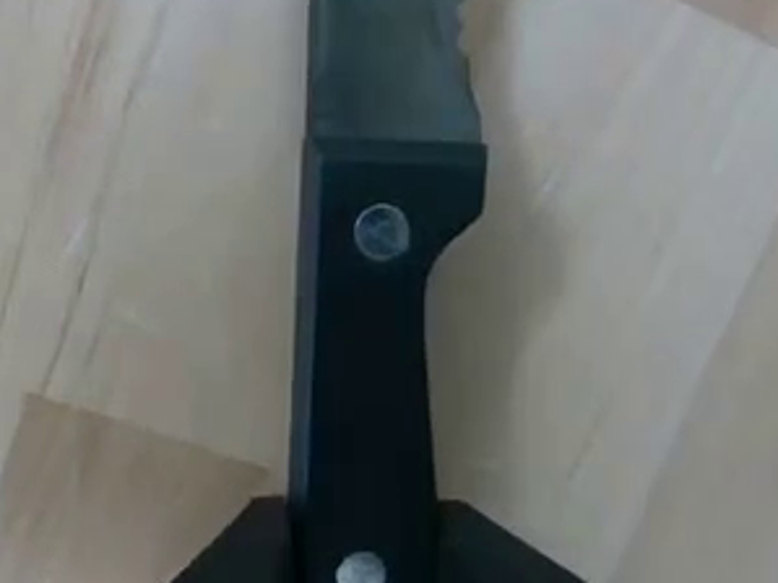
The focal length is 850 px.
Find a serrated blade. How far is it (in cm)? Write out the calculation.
Location: (389, 92)
Opposite edges: (310, 32), (459, 32)
Size in the image = 459 - 310 = 149 px
Physical size: about 1.5 cm
Depth = focal length * physical size / size in the image = 850 * 1.5 / 149 = 8.6 cm
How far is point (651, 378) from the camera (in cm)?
10.0
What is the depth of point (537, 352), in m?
0.098
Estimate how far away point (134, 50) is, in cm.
8.6
